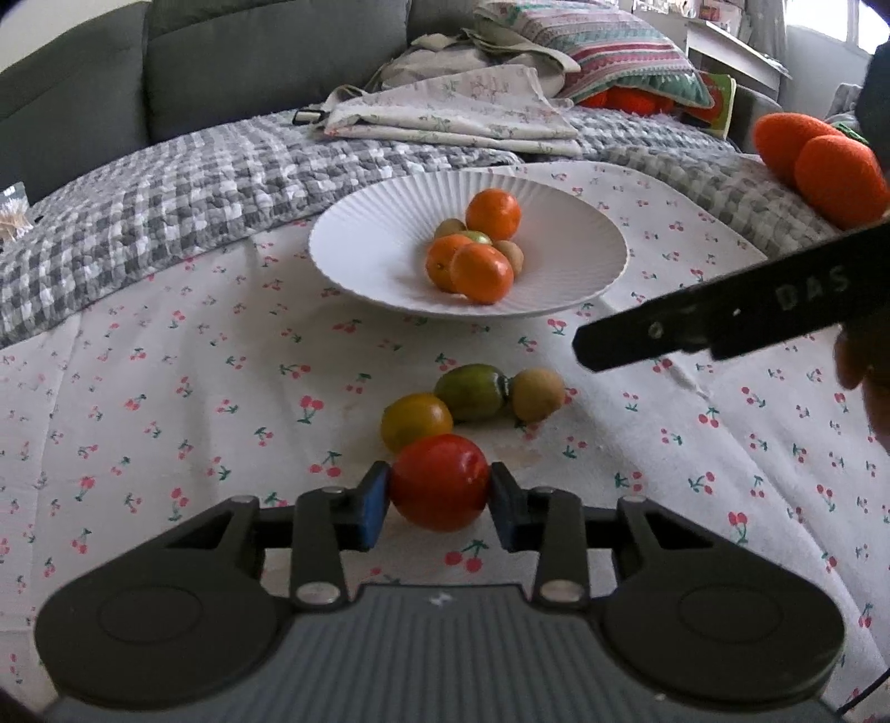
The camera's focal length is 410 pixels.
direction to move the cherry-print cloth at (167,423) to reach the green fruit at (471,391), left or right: right
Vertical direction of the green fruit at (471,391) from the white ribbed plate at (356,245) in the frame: down
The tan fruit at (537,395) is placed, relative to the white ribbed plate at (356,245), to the right in this shot.
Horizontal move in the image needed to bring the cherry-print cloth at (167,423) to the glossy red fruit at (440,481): right.
